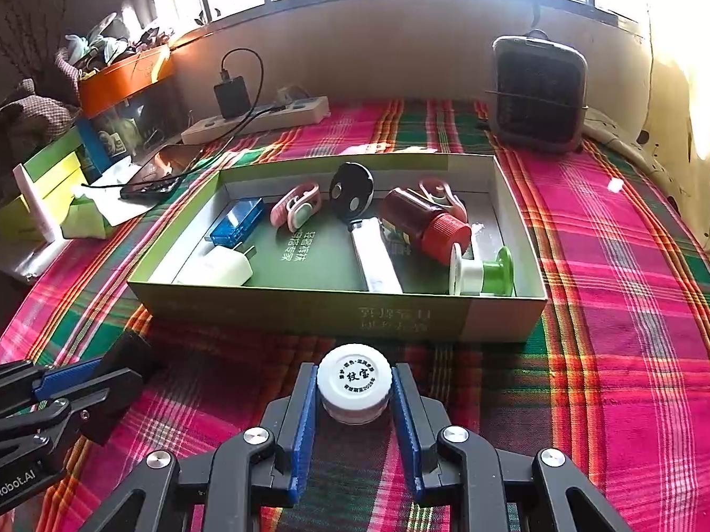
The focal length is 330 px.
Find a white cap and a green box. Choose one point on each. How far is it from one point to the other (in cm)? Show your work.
White cap: at (354, 376), depth ≈ 11.0 cm
Green box: at (313, 310), depth ≈ 15.6 cm
Gap across the image ≈ 2.8 cm
Depth gap = 15.6 - 11.0 = 4.6 cm
Straight-line distance = √(gap across the image² + depth gap²) = √(2.8² + 4.6²) = 5.4 cm
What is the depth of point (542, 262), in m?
0.189
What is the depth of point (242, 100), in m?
0.446
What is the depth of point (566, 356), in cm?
14.0
